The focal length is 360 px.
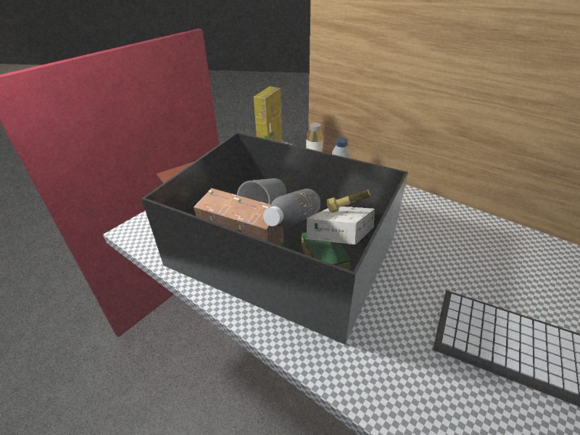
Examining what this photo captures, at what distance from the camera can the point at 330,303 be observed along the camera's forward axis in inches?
22.02

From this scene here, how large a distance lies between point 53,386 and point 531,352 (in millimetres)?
1421

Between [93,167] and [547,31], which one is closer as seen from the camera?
[547,31]

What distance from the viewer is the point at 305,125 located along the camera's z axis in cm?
286.4

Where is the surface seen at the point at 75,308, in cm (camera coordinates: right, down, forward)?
(-89.2, 37.8, 150.7)

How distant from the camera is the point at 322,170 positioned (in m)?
0.79

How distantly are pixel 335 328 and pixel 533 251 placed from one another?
488 mm

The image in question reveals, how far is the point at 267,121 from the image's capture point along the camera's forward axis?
1.05m

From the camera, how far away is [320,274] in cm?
53.1

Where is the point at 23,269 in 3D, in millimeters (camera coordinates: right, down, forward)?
(-1237, 241, 1687)

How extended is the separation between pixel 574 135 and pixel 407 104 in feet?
1.38

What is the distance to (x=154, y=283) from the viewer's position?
4.725 feet

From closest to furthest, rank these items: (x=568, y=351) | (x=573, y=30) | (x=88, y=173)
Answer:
(x=568, y=351) < (x=573, y=30) < (x=88, y=173)

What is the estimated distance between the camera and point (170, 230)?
2.165ft

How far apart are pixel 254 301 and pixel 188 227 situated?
180 mm

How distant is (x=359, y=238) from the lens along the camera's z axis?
663mm

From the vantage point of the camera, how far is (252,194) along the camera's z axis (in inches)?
31.57

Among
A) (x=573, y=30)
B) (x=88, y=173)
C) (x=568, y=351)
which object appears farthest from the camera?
(x=88, y=173)

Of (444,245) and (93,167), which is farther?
(93,167)

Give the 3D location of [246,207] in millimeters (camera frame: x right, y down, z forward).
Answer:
(-81, -18, 685)

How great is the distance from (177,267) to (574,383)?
27.04 inches

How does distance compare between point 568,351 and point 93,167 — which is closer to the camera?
point 568,351

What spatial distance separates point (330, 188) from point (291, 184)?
3.96 inches
